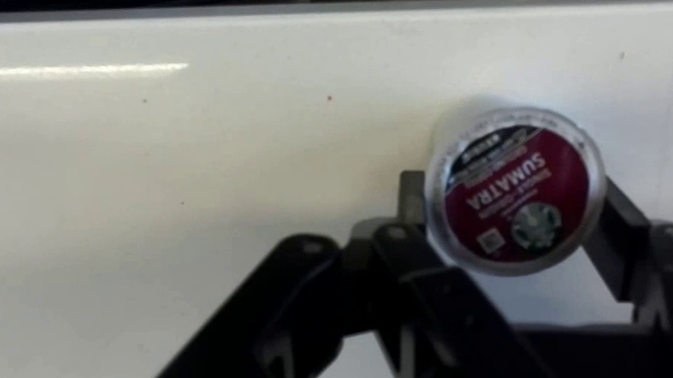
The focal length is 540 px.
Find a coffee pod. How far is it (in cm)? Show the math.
Pixel: (516, 193)
Edge pixels: (425, 191), (605, 191)
Size in pixels = 605 - 425 = 180 px
Actual size ≈ 4.9 cm
Distance from the camera = focal length × actual size / size in pixels = 540 × 4.9 / 180 = 14.7 cm
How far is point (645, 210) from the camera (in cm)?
20.2
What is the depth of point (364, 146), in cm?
19.3
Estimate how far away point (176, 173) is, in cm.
19.6
